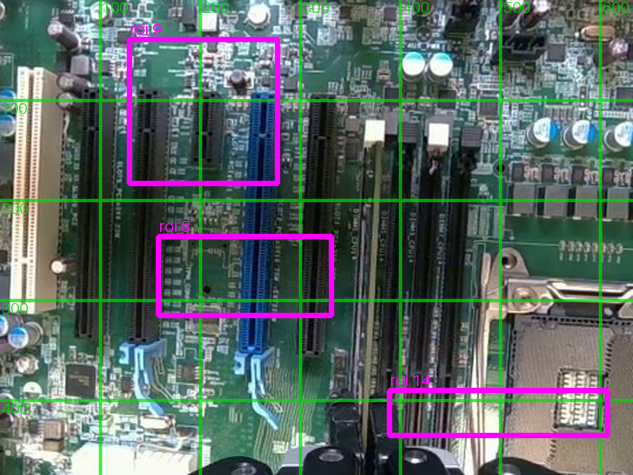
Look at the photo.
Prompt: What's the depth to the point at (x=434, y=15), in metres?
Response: That's 0.191 metres.

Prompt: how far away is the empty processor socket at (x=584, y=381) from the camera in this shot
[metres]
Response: 0.184 metres, roughly.

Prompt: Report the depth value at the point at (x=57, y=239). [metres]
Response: Somewhere near 0.198 metres.

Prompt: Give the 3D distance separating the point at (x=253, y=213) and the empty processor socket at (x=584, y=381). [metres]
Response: Somewhere around 0.130 metres.

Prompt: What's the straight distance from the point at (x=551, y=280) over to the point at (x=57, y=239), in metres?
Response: The distance is about 0.178 metres.

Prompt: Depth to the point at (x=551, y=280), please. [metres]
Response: 0.185 metres.

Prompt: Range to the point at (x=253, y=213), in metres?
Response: The point at (x=253, y=213) sits about 0.187 metres away.

